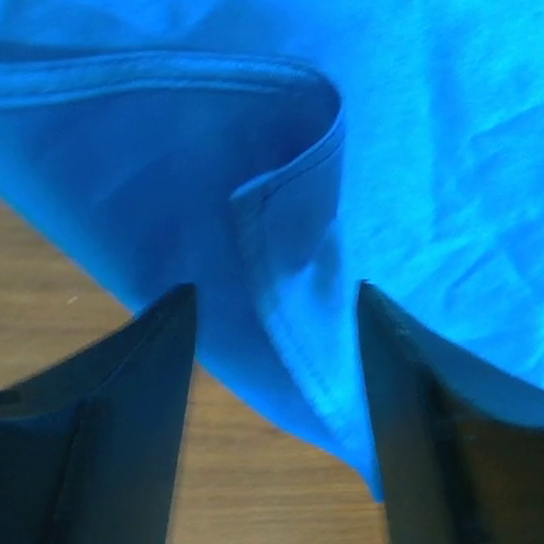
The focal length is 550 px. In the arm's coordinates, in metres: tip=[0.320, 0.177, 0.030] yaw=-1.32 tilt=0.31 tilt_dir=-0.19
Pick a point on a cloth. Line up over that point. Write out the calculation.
Cloth: at (508, 41)
Spot straight below the gripper: (269, 266)
Offset right in the image ≈ 0.060 m
Offset up in the image ≈ 0.061 m
Image right, in the arm's axes = (cos(yaw), sin(yaw)) = (cos(-1.32), sin(-1.32)) = (0.248, -0.969)
Image up, in the arm's axes = (-sin(yaw), cos(yaw)) = (0.969, 0.248)
Move = offset right · image right + offset up · image up = 0.060 · (0.248, -0.969) + 0.061 · (0.969, 0.248) = (0.074, -0.043) m
Goal = tip + move = (0.320, 0.177) + (0.074, -0.043) = (0.394, 0.134) m
Distance to move = √(0.074² + (-0.043)²) = 0.086 m
Lined up to begin with (within 0.02 m)? 0.086 ≥ 0.02, so no
